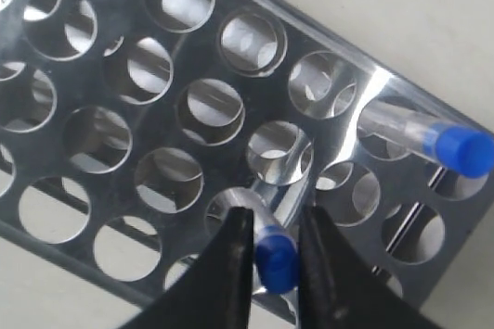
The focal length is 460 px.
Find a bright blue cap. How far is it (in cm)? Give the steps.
Position in the image: (468, 151)
Edge pixels: (459, 172), (473, 130)
Apparent span = √((473 − 459)² + (172 − 130)²) = 44 px
Physical span ≈ 1.1 cm
Depth = focal length × physical span ÷ apparent span = 460 × 1.1 ÷ 44 = 11.5 cm
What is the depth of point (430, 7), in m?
0.230
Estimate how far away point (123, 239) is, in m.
0.235
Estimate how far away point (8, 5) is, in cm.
13.7
